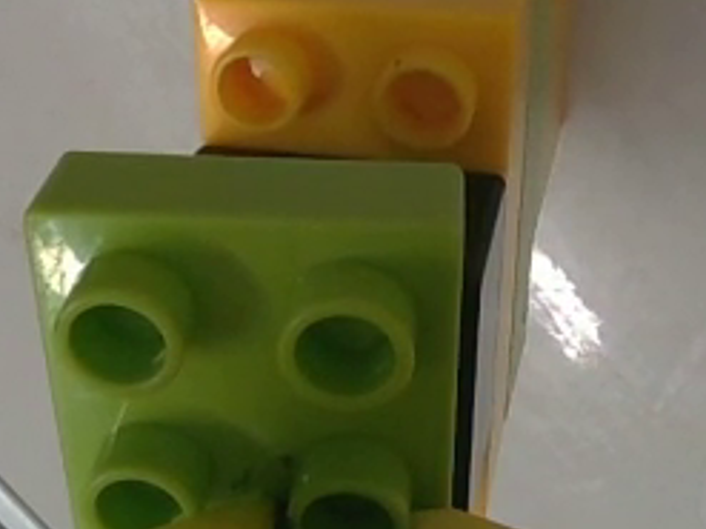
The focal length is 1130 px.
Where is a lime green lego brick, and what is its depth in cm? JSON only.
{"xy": [244, 310], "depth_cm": 8.7}
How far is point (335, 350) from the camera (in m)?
0.087
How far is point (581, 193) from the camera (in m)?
0.192
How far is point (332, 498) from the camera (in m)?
0.090
